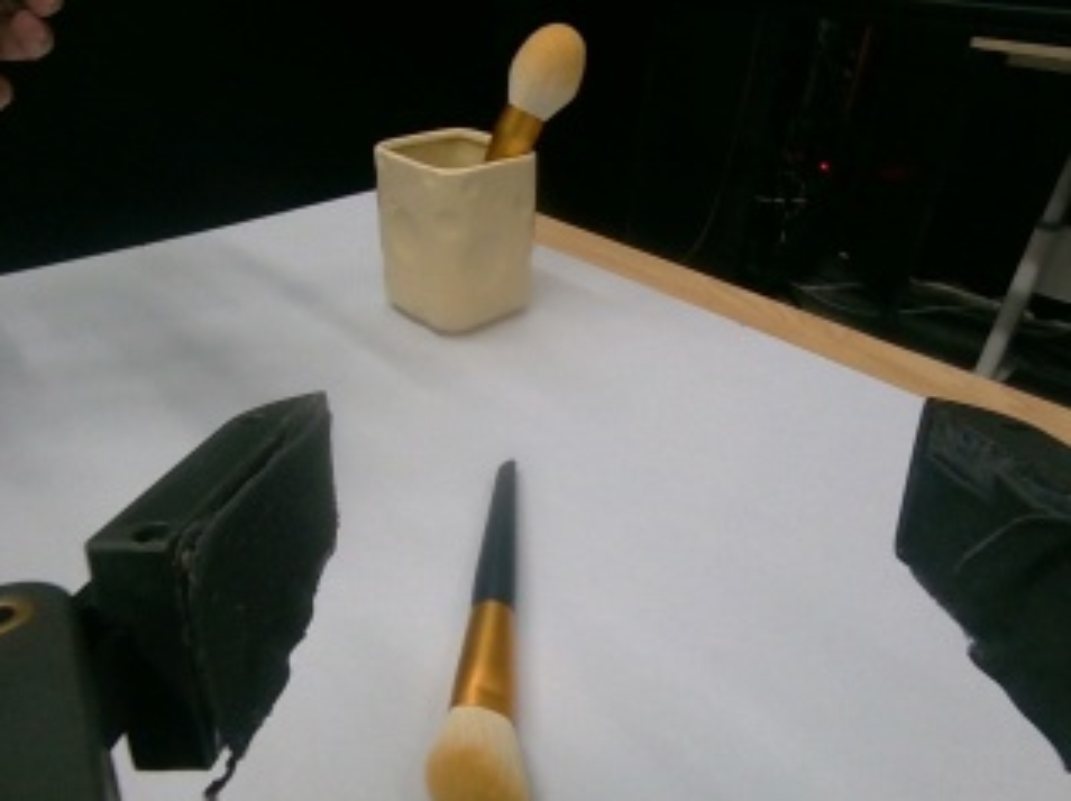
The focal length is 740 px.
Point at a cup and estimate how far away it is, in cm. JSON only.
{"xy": [456, 230], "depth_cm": 43.1}
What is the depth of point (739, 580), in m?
0.311
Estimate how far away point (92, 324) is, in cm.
46.9
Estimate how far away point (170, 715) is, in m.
0.064
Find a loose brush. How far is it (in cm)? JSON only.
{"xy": [490, 620], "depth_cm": 26.7}
